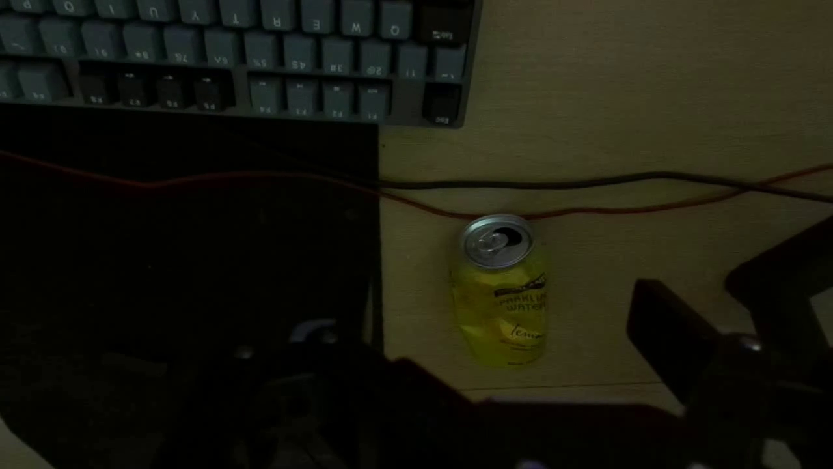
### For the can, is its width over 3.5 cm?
yes

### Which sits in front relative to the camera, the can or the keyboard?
Of the can and the keyboard, nearest the camera position is the keyboard.

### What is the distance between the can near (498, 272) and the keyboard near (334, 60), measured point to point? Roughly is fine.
In the real scene, the can near (498, 272) and the keyboard near (334, 60) are separated by 17 cm, point to point.

